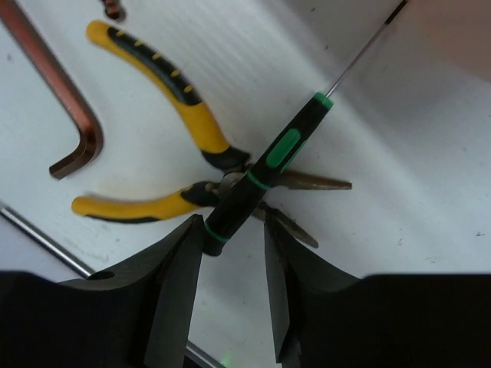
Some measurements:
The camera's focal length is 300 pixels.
one word, left or right: which side of the screwdriver at pixel (234,210) is the hex key at pixel (12,15) on in the picture?
Left
which way does the hex key at pixel (12,15) move in the image to get to the screwdriver at pixel (234,210), up or down?
Down
